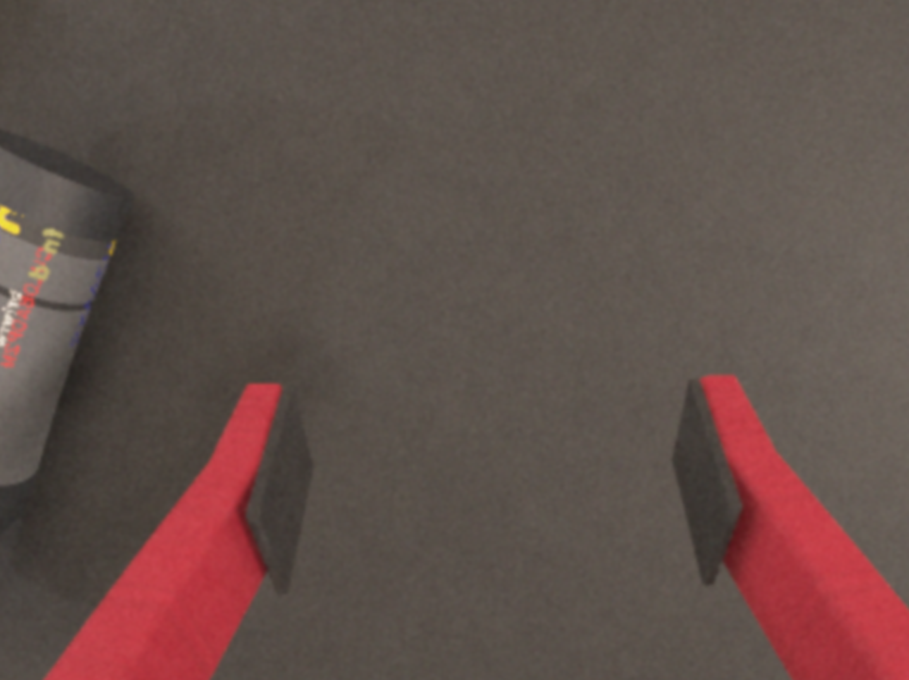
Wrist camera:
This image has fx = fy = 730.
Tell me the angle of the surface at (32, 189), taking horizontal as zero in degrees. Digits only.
34
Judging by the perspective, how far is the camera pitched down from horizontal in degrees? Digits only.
82
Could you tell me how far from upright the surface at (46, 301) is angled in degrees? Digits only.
24
